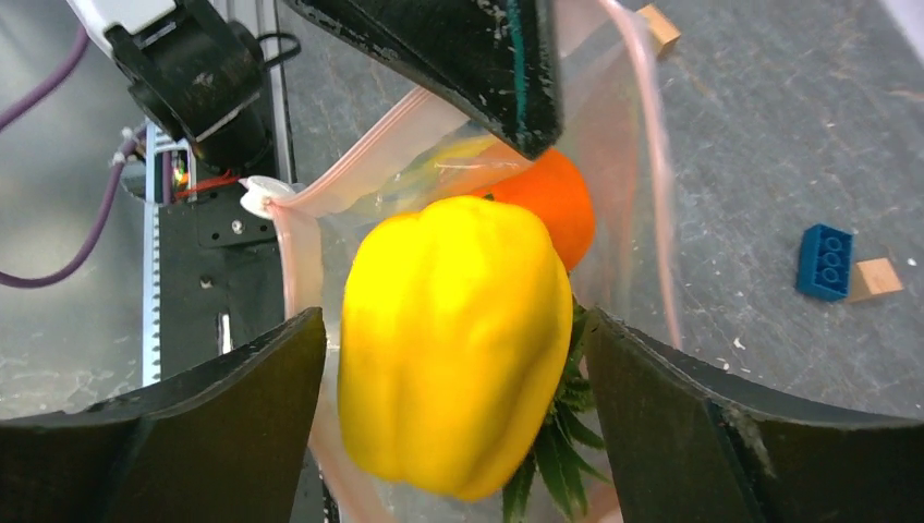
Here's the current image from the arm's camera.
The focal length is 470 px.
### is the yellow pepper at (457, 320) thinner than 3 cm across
no

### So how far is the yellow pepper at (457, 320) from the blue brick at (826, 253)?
43.4 cm

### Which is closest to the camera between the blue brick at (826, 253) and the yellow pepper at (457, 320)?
the yellow pepper

